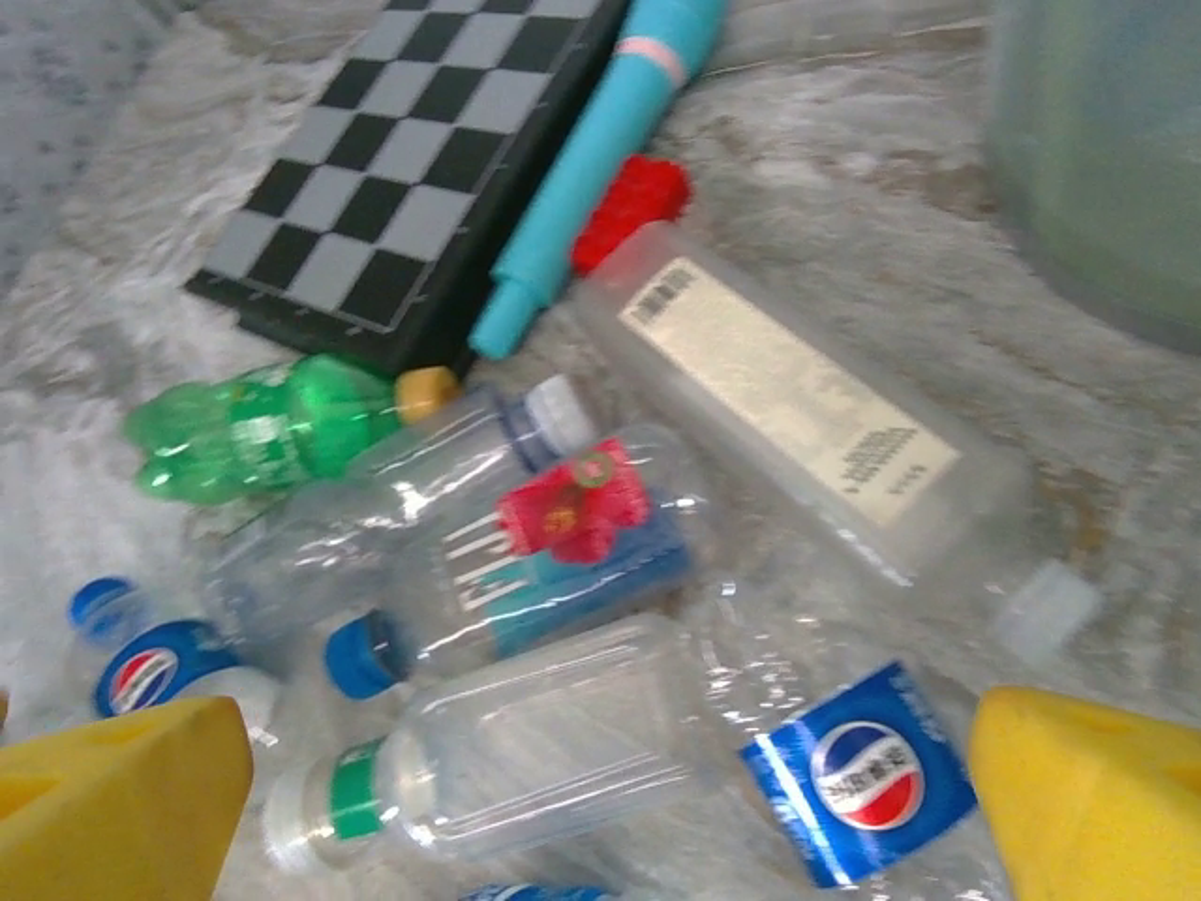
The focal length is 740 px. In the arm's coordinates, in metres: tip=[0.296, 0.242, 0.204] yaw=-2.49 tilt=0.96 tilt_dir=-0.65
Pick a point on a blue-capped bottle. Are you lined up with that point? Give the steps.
Blue-capped bottle: pixel (532, 564)
Spot straight below the gripper: (778, 776)
Gap right in the picture ≈ -0.078 m
Gap up in the picture ≈ 0.071 m
Picture right, in the arm's axes = (cos(yaw), sin(yaw)) = (cos(-2.49), sin(-2.49)) = (-0.795, -0.606)
Picture up, in the arm's axes = (-sin(yaw), cos(yaw)) = (0.606, -0.795)
Move = gap right * picture right + gap up * picture up = -0.078 * (-0.795, -0.606) + 0.071 * (0.606, -0.795) = (0.105, -0.009) m
Goal = tip + move = (0.296, 0.242) + (0.105, -0.009) = (0.401, 0.233) m
Length of the move = sqrt(0.105^2 + (-0.009)^2) = 0.105 m
Lined up (within 0.02 m)? 0.105 >= 0.02, so no
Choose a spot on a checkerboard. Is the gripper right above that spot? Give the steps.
Checkerboard: pixel (364, 243)
Spot straight below the gripper: (778, 776)
Gap right in the picture ≈ -0.178 m
Gap up in the picture ≈ 0.254 m
Picture right, in the arm's axes = (cos(yaw), sin(yaw)) = (cos(-2.49), sin(-2.49)) = (-0.795, -0.606)
Picture up, in the arm's axes = (-sin(yaw), cos(yaw)) = (0.606, -0.795)
Move = gap right * picture right + gap up * picture up = -0.178 * (-0.795, -0.606) + 0.254 * (0.606, -0.795) = (0.295, -0.094) m
Goal = tip + move = (0.296, 0.242) + (0.295, -0.094) = (0.591, 0.148) m
Length of the move = sqrt(0.295^2 + (-0.094)^2) = 0.310 m
Lined up (within 0.02 m)? 0.310 >= 0.02, so no
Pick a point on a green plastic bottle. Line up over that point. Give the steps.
Green plastic bottle: pixel (282, 427)
Spot straight below the gripper: (778, 776)
Gap right in the picture ≈ -0.194 m
Gap up in the picture ≈ 0.144 m
Picture right, in the arm's axes = (cos(yaw), sin(yaw)) = (cos(-2.49), sin(-2.49)) = (-0.795, -0.606)
Picture up, in the arm's axes = (-sin(yaw), cos(yaw)) = (0.606, -0.795)
Move = gap right * picture right + gap up * picture up = -0.194 * (-0.795, -0.606) + 0.144 * (0.606, -0.795) = (0.241, 0.003) m
Goal = tip + move = (0.296, 0.242) + (0.241, 0.003) = (0.537, 0.245) m
Length of the move = sqrt(0.241^2 + 0.003^2) = 0.241 m
Lined up before moving (within 0.02 m)? 0.241 >= 0.02, so no
